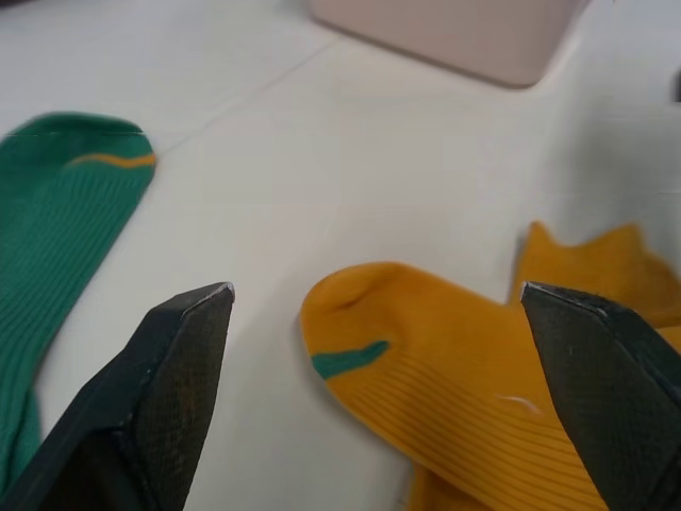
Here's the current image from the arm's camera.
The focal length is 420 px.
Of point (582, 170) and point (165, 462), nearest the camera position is point (165, 462).
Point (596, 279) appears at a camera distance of 199 mm.
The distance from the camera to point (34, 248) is 207 mm.
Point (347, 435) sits 151 mm from the camera.
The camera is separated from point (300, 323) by 188 mm.
